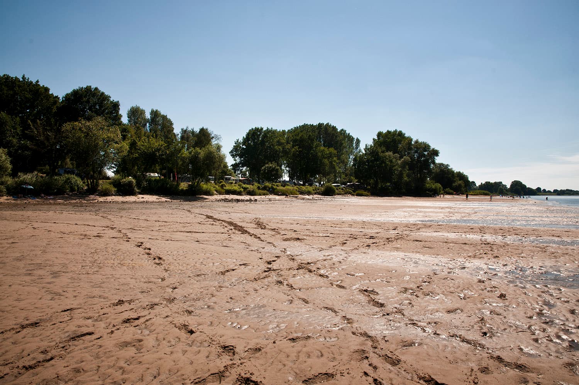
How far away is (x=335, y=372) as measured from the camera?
2855 millimetres

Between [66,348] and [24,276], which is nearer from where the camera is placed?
[66,348]

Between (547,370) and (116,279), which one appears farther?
(116,279)

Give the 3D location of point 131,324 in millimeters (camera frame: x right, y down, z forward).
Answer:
(-2115, 1763, 3695)

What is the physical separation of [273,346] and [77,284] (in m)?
3.97

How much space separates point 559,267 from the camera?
22.9 feet

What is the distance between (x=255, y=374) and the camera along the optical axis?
278cm

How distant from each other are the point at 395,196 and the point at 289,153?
30754mm

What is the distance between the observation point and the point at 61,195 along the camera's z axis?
24.3 meters

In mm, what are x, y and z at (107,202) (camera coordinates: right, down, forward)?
(-14894, 839, 22594)

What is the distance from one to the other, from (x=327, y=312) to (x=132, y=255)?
529cm

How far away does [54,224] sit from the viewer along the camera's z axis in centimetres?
1084

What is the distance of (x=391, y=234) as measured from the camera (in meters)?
11.2

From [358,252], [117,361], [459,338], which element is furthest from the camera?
[358,252]

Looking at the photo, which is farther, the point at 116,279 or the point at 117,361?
the point at 116,279

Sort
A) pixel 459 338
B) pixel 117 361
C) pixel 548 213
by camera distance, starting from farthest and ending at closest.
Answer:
pixel 548 213 → pixel 459 338 → pixel 117 361

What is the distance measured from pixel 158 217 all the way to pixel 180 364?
12933 mm

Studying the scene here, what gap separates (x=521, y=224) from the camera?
51.1ft

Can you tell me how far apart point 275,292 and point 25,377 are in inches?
129

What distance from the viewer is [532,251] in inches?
339

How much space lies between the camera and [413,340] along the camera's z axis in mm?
3514

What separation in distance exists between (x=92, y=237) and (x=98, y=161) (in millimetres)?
22612

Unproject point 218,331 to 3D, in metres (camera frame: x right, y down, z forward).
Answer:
(-0.93, 1.81, 3.61)
